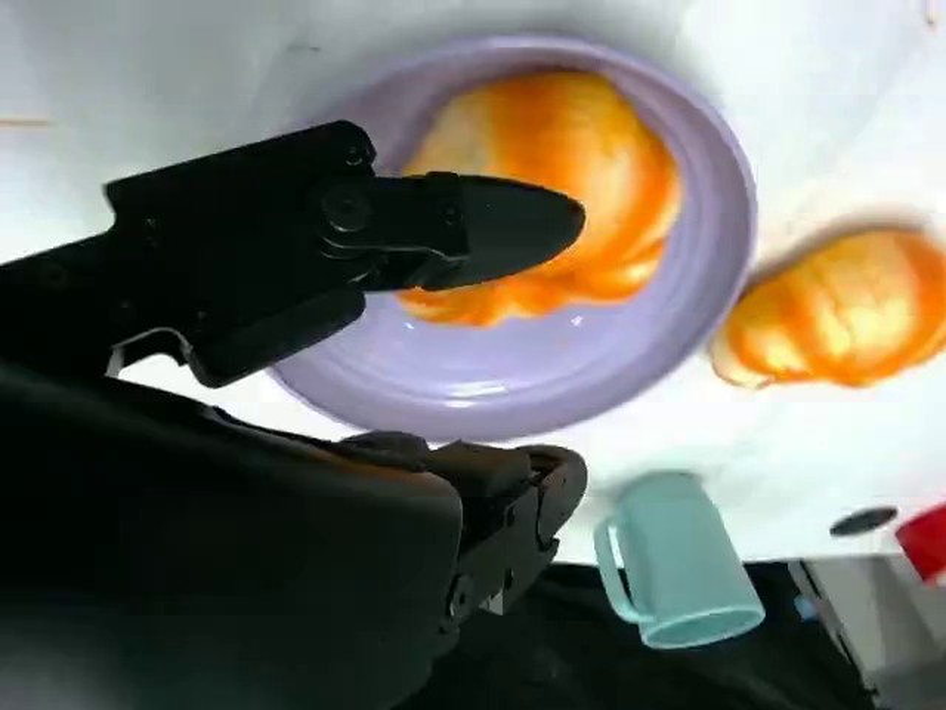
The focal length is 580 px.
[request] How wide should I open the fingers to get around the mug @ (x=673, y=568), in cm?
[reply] roughly 9.1 cm
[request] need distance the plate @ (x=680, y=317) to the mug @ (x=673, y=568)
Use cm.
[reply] roughly 18.5 cm
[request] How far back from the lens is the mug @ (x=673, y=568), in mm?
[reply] roughly 359 mm
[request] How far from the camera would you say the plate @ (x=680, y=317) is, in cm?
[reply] roughly 25.5 cm
